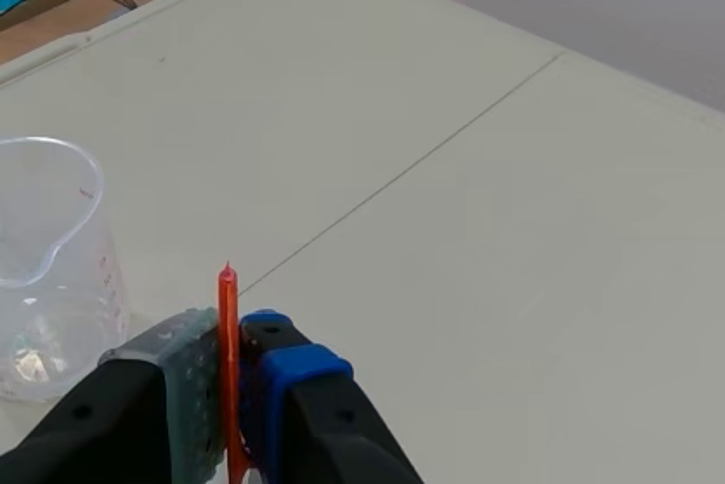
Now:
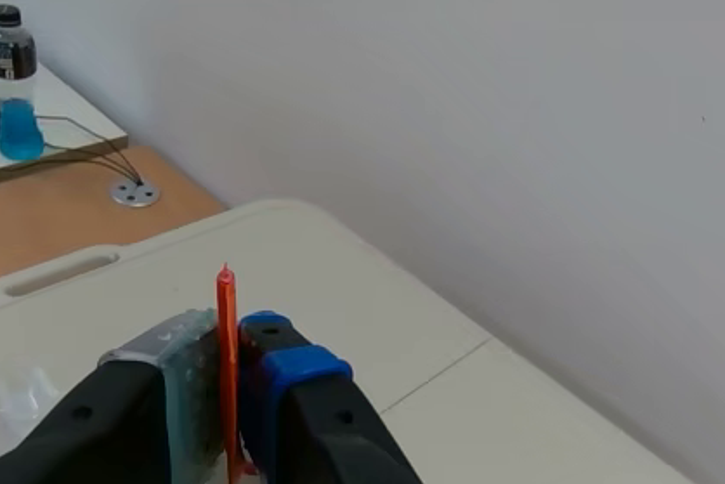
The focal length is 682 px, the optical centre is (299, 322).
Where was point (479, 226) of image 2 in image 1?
out of view
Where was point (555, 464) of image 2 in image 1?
[670, 179]
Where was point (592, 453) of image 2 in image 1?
[718, 162]
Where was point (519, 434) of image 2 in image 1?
[616, 153]
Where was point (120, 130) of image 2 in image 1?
out of view
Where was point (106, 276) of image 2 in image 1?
[76, 61]
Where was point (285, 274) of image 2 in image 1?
[293, 25]
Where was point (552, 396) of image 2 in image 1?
[655, 105]
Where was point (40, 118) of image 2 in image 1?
out of view
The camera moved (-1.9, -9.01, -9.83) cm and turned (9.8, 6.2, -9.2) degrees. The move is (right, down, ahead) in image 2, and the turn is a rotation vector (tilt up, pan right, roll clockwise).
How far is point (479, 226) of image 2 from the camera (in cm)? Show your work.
Match in image 1: out of view, so can't triangulate
Depth ≈ 75.0 cm
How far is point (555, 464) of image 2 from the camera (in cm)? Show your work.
Match in image 1: (670, 179)
Lens distortion: small
Without the rotation = (670, 179) rotated by (-9.8, -6.2, 9.2) degrees = (583, 353)
Parallax in y = 353 − 464 = -111 px
Pixels from centre = 353 − 322 = 31 px
Depth = (focal length × move down − pixels from centre × move ahead) ÷ parallax = (682 × (-9.01) − 31 × (-9.83)) ÷ (-111) = (-6144.82 − (-304.73)) ÷ (-111) = -5840.09 ÷ (-111) = 52.6 cm
